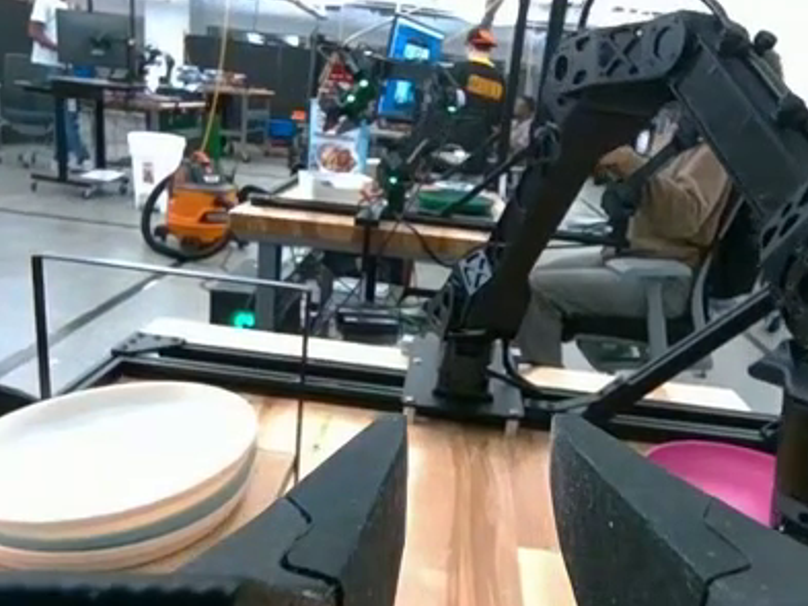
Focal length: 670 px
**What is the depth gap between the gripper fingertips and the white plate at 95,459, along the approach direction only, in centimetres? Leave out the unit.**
27.4

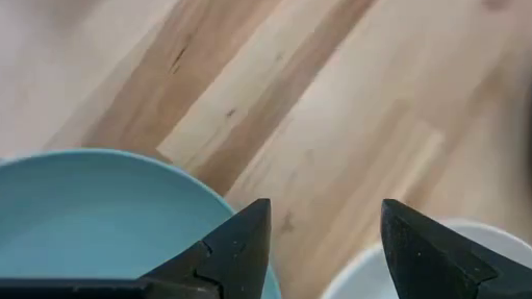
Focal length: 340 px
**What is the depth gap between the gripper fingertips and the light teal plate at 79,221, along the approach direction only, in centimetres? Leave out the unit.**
5.5

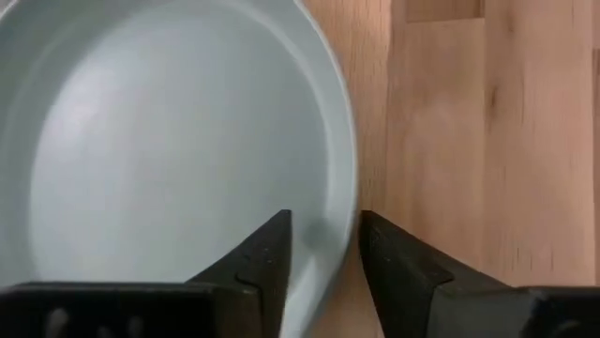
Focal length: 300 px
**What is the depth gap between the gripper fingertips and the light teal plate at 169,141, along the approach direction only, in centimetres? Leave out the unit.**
4.4

